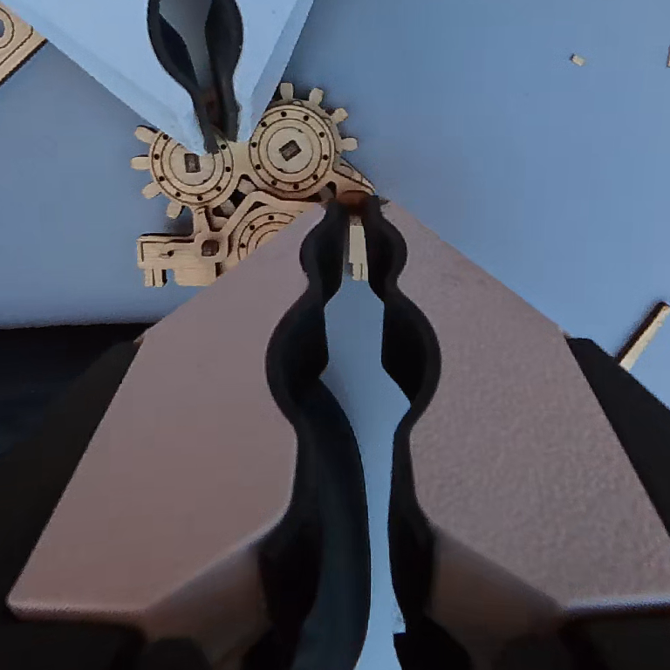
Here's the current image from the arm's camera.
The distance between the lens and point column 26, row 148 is 169 mm.
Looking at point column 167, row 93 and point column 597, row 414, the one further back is point column 167, row 93.
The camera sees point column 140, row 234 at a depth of 175 mm.
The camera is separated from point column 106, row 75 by 120 mm.
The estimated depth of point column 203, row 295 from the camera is 106 mm.
